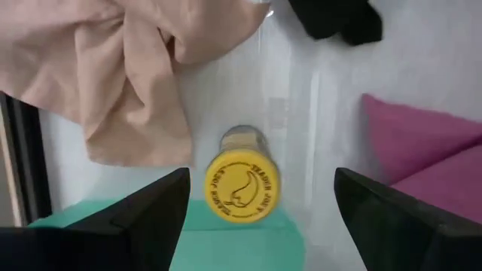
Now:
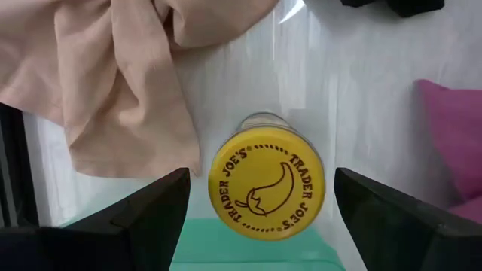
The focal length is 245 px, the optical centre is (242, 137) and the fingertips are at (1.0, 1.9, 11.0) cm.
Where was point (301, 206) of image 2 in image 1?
[266, 196]
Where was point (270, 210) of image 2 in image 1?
[247, 202]
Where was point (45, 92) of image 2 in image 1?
[60, 94]
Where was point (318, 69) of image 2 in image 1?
[289, 85]
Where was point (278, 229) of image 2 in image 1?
[255, 214]
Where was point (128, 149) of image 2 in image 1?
[133, 143]
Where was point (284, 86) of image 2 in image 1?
[263, 101]
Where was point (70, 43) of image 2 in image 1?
[88, 55]
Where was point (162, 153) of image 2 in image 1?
[161, 147]
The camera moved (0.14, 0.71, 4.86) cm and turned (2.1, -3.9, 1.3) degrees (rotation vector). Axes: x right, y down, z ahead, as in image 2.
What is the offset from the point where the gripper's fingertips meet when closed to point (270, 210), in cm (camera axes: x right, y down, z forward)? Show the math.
Same point in image 1: (247, 202)
Lens distortion: small
Corrected for the turn = (247, 202) rotated by (-2.1, 3.9, -1.3) degrees = (265, 212)
Parallax in x = 265 − 270 = -5 px, too small to triangulate
Depth by eye ≈ 9.8 cm
Right of the camera = (x − centre x) × depth / focal length = (270 − 242) × 9.8 / 245 = 1.1 cm
Down from the camera = (y − centre y) × depth / focal length = (210 − 137) × 9.8 / 245 = 2.9 cm
From the fingertips = (right, down, depth) − fingertips = (1.1, 2.9, 9.8) − (1.0, 1.9, 11.0) = (0.1, 1.0, -1.2) cm
Would the fingertips close on that exact spot? yes
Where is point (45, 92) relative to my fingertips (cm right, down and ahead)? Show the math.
Same point in image 1: (60, 94)
Lens distortion: small
Corrected for the turn = (60, 94) rotated by (-2.1, 3.9, -1.3) degrees = (85, 109)
Parallax in x = 85 − 45 = 40 px
Pixels from centre = 85 − 242 = -157 px
Depth = (focal length × move right − pixels from centre × move ahead) / parallax = (245 × 0.14 − (-157) × 4.86) / 40 = (34.3 − (-763.02)) / 40 = 797.32 / 40 = 19.9 cm
Right of the camera ≈ -16.3 cm
Down from the camera ≈ -3.7 cm
From the fingertips = (right, down, depth) − fingertips = (-16.3, -3.7, 19.9) − (1.0, 1.9, 11.0) = (-17.3, -5.6, 8.9) cm
Would the fingertips close on that exact spot? no
